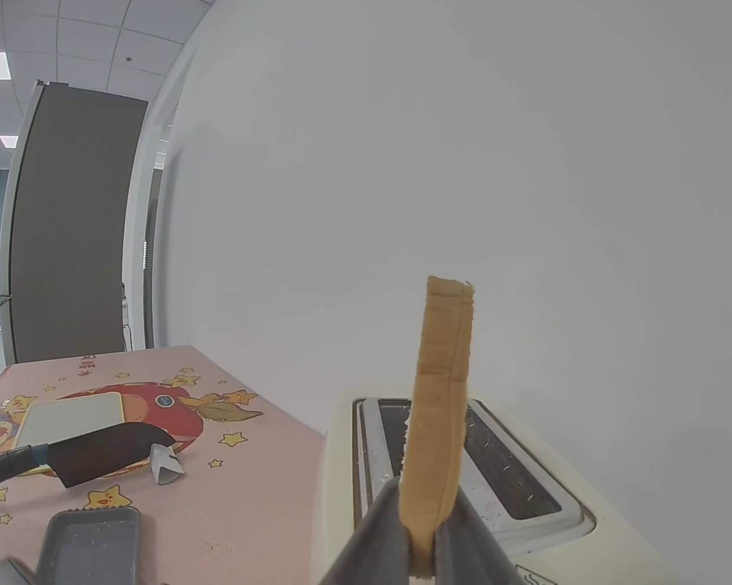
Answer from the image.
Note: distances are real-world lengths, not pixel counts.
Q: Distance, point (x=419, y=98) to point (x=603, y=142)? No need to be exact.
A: The distance separating point (x=419, y=98) and point (x=603, y=142) is roughly 23 cm.
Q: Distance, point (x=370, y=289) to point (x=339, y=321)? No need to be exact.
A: The distance separating point (x=370, y=289) and point (x=339, y=321) is roughly 7 cm.
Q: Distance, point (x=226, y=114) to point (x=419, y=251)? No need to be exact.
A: The distance separating point (x=226, y=114) and point (x=419, y=251) is roughly 86 cm.
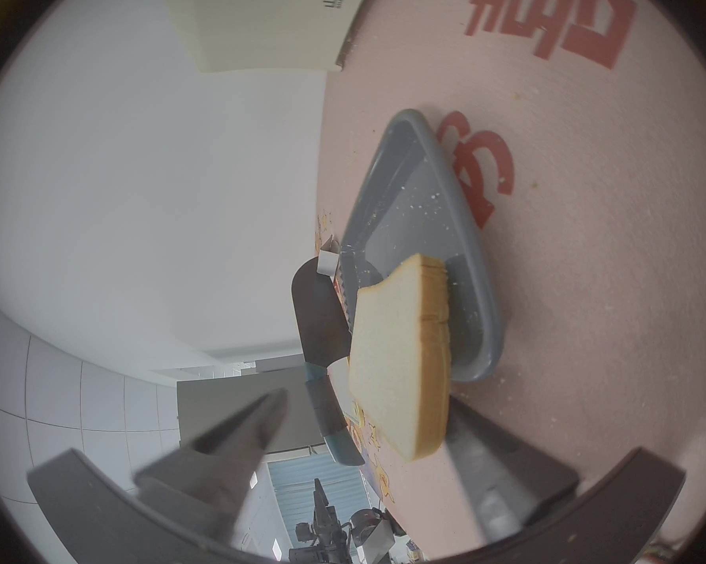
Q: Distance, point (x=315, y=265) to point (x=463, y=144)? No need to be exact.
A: The distance separating point (x=315, y=265) and point (x=463, y=144) is roughly 27 cm.
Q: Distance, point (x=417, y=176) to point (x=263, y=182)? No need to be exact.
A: The distance separating point (x=417, y=176) and point (x=263, y=182) is roughly 40 cm.
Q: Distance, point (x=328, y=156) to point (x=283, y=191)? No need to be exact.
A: The distance separating point (x=328, y=156) and point (x=283, y=191) is roughly 18 cm.
